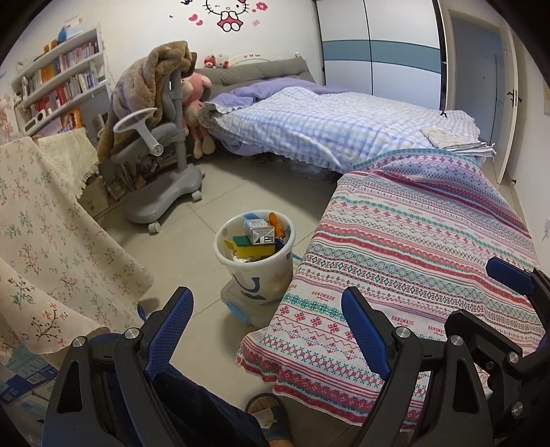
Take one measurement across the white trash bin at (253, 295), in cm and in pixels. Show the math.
Real size ~ 29.8 cm
Edges: (248, 325), (256, 210)
Apparent size = sqrt((256 - 248)**2 + (325 - 210)**2) = 115 px
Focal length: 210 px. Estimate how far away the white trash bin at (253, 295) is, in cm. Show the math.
Distance from the camera = focal length * real size / apparent size = 210 * 29.8 / 115 = 54.4 cm
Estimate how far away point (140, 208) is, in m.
1.05
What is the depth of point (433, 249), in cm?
34.9
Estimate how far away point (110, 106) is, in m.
0.74
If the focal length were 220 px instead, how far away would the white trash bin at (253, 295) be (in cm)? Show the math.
Distance from the camera = focal length * real size / apparent size = 220 * 29.8 / 115 = 57.0 cm
